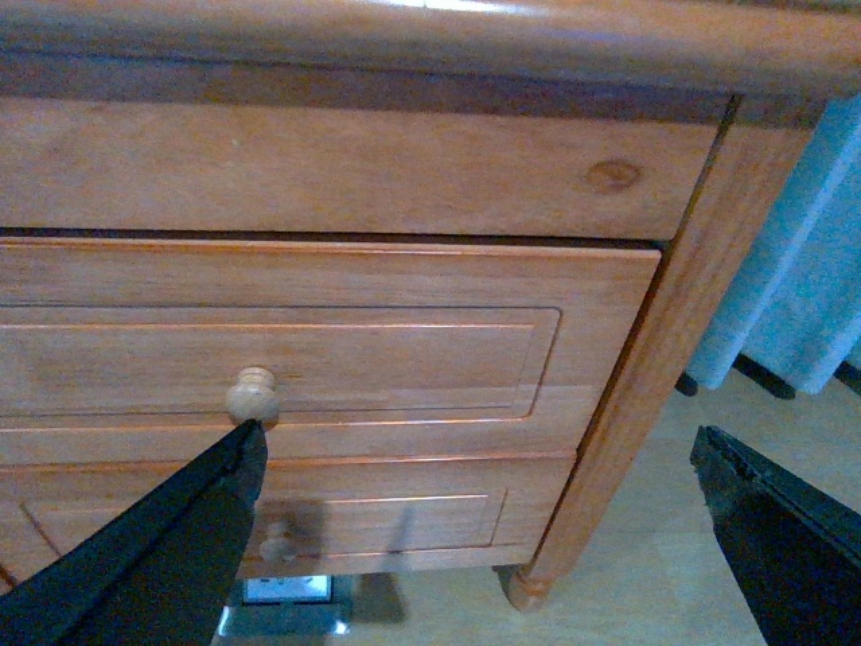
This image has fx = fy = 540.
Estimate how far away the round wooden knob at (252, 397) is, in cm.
24.5
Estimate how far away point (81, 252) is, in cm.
21.0
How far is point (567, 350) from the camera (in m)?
0.271
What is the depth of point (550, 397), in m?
0.294
